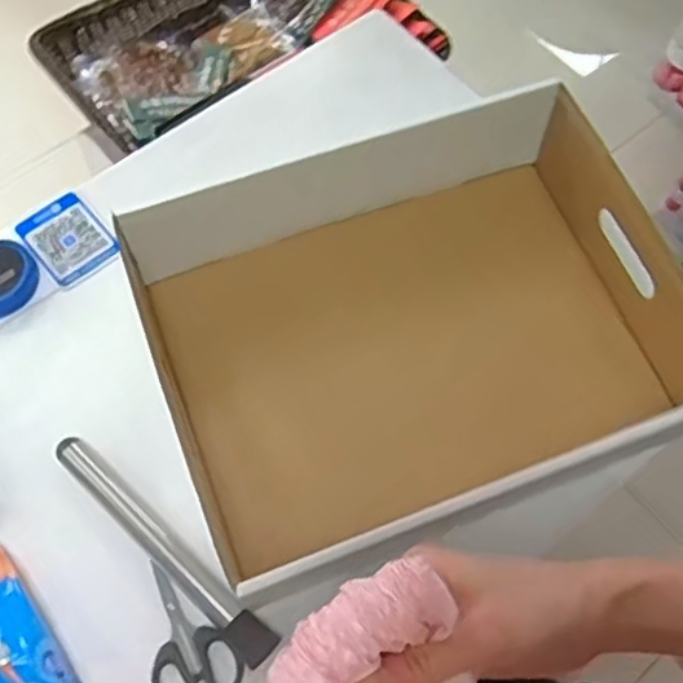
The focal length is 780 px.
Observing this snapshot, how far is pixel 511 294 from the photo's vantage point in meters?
0.72

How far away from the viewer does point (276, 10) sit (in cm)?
101.4

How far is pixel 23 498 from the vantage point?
0.63 m

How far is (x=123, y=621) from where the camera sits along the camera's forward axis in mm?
593

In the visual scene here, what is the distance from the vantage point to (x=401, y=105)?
831 millimetres

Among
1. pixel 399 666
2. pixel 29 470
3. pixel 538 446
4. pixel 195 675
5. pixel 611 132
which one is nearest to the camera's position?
pixel 399 666

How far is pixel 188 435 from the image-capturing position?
64.8 cm

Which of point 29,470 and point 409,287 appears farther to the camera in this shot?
point 409,287

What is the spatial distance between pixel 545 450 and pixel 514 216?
0.23m

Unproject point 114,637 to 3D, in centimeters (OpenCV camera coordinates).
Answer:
(-17.3, 22.5, 58.9)

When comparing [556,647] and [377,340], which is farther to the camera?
[377,340]

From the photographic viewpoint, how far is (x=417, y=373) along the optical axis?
2.433ft

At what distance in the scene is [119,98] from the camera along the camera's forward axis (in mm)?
919

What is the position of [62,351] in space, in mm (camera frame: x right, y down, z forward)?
(-244, 9, 683)

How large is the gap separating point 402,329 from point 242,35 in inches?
19.82

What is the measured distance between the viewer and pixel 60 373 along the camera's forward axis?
0.68 m

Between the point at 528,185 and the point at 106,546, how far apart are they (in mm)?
508

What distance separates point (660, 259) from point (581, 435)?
0.17 meters

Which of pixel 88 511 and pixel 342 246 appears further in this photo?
pixel 342 246

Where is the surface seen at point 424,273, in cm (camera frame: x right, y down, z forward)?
(7.9, -6.4, 73.5)

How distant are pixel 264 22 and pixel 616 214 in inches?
22.32

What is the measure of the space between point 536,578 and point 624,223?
1.354ft

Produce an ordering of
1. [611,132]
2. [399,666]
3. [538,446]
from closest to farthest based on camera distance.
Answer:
[399,666] → [538,446] → [611,132]
